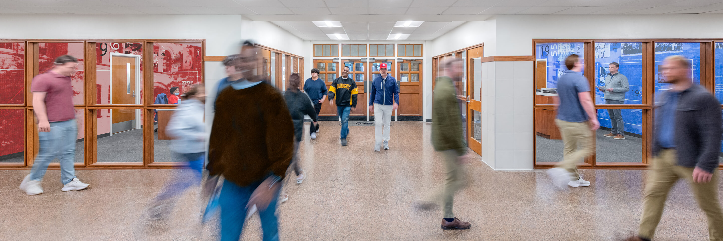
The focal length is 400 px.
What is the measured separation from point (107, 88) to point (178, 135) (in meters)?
8.89

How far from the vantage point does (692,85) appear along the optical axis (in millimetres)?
2409

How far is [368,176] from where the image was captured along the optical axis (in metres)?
5.14

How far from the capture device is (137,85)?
10.5 meters

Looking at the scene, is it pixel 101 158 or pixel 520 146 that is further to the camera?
pixel 101 158

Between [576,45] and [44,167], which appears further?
[576,45]

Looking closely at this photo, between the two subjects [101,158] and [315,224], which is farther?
[101,158]

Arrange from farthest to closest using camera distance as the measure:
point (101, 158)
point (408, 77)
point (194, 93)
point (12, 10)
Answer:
point (408, 77), point (101, 158), point (12, 10), point (194, 93)

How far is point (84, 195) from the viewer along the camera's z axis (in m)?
4.30

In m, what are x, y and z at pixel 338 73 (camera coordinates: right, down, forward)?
(-0.71, -1.43, 12.24)

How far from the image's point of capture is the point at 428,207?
3517 mm

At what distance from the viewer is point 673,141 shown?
2.48 metres

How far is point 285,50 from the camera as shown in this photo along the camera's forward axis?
8985 mm

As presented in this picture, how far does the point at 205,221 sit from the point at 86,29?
4.71 m

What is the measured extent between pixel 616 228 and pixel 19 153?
847 centimetres

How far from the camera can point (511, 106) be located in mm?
5535

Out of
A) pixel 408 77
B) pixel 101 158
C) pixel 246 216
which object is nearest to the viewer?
pixel 246 216

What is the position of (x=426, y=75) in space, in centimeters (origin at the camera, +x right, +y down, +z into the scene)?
(192, -132, 1176)

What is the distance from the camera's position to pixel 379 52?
1219 cm

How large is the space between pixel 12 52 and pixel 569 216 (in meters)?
8.28

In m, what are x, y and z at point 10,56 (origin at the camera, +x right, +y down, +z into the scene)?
(-5.63, -1.03, 6.47)

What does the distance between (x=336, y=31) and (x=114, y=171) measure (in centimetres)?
559

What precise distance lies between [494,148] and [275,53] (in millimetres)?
4748
